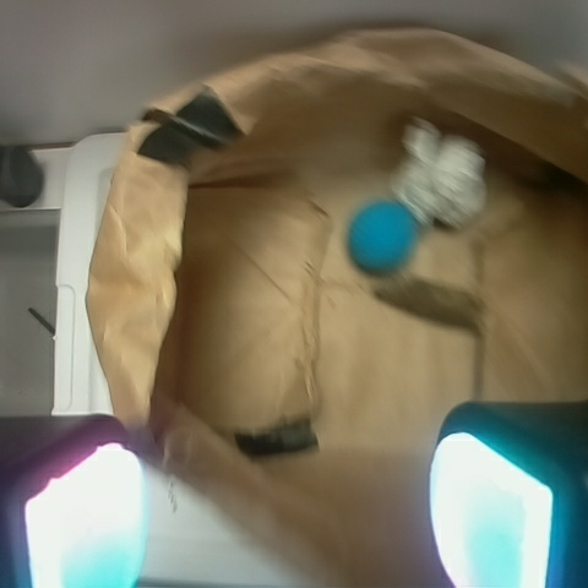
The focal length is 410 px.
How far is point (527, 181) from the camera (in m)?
0.234
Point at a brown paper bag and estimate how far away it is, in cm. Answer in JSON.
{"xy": [134, 281], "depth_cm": 14.9}
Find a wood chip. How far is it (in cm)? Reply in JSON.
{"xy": [431, 301], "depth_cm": 24.0}
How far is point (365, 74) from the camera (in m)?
0.172
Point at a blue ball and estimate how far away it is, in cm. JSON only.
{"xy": [382, 234], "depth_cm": 22.1}
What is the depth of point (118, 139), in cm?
27.2
